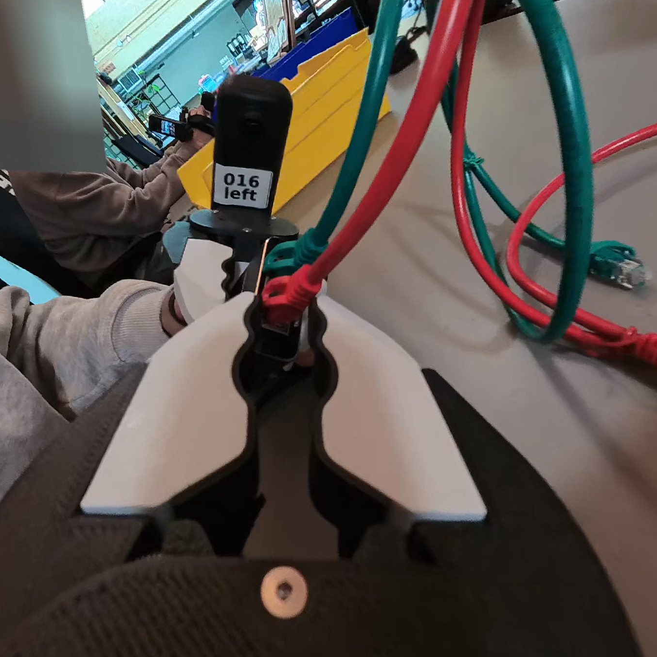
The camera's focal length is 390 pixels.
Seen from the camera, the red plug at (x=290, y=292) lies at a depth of 131 millimeters.
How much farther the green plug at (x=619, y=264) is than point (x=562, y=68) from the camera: 94 millimeters.
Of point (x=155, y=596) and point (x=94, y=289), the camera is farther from point (x=94, y=289).
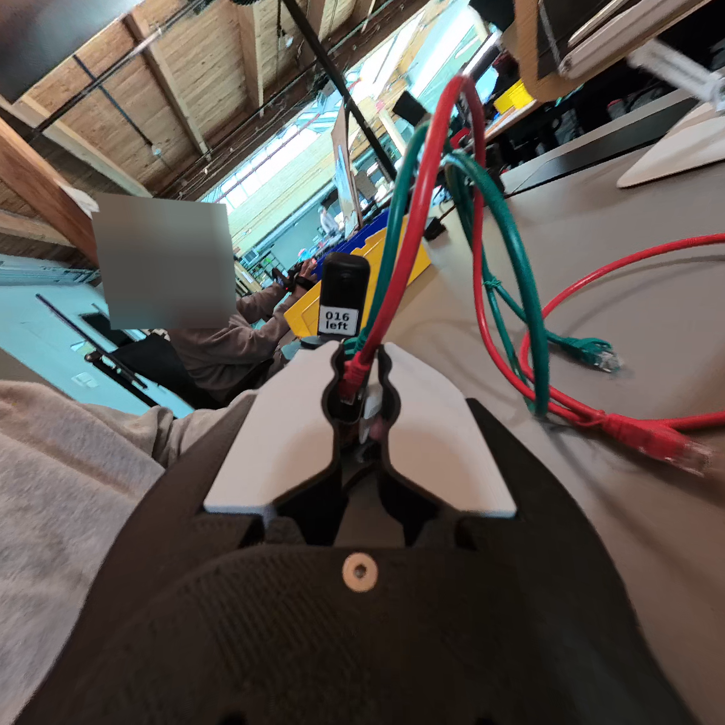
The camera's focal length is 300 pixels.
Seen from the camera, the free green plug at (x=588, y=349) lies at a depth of 197 millimeters.
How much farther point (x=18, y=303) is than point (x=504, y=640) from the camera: 3642 millimeters.
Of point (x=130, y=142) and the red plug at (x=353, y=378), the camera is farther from point (x=130, y=142).
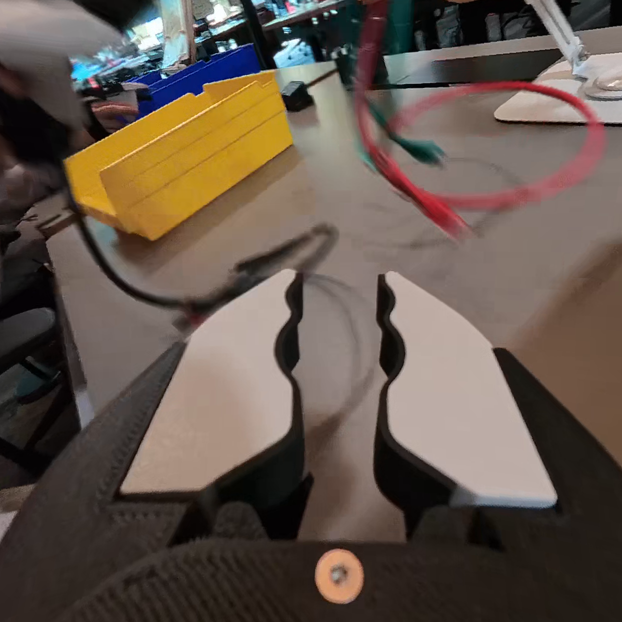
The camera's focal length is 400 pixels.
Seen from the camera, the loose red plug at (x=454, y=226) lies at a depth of 315 millimeters.
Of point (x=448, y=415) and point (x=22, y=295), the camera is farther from point (x=22, y=295).
